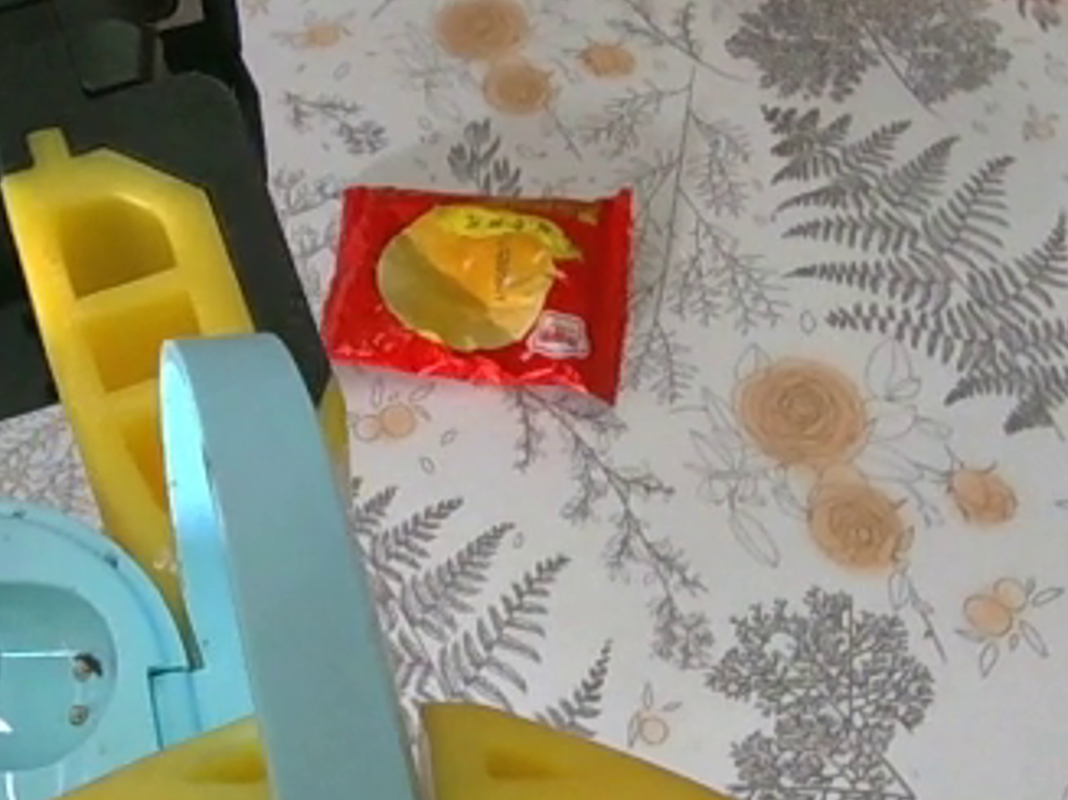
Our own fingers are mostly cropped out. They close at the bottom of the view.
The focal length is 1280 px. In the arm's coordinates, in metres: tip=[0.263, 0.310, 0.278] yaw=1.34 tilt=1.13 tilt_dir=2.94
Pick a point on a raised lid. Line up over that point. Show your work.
Raised lid: pixel (285, 586)
Spot straight below the gripper: (371, 772)
Offset right in the image: about -0.004 m
Offset up in the image: about 0.002 m
Image right, in the arm's axes = (cos(yaw), sin(yaw)) = (cos(1.34), sin(1.34)) = (0.229, 0.973)
Image up, in the arm's axes = (-sin(yaw), cos(yaw)) = (-0.973, 0.229)
Move = offset right * image right + offset up * image up = -0.004 * (0.229, 0.973) + 0.002 * (-0.973, 0.229) = (-0.003, -0.003) m
New position = tip + move = (0.263, 0.310) + (-0.003, -0.003) = (0.260, 0.307) m
Length of the move = sqrt((-0.003)^2 + (-0.003)^2) = 0.004 m
Lined up before the move (within 0.02 m)? 0.004 < 0.02, so yes
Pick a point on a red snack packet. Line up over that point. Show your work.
Red snack packet: pixel (485, 292)
Spot straight below the gripper: (371, 772)
Offset right in the image: about 0.026 m
Offset up in the image: about 0.241 m
Image right, in the arm's axes = (cos(yaw), sin(yaw)) = (cos(1.34), sin(1.34)) = (0.229, 0.973)
Image up, in the arm's axes = (-sin(yaw), cos(yaw)) = (-0.973, 0.229)
Move = offset right * image right + offset up * image up = 0.026 * (0.229, 0.973) + 0.241 * (-0.973, 0.229) = (-0.229, 0.080) m
New position = tip + move = (0.263, 0.310) + (-0.229, 0.080) = (0.034, 0.390) m
Length of the move = sqrt((-0.229)^2 + 0.080^2) = 0.243 m
Lined up before the move (within 0.02 m)? 0.243 >= 0.02, so no
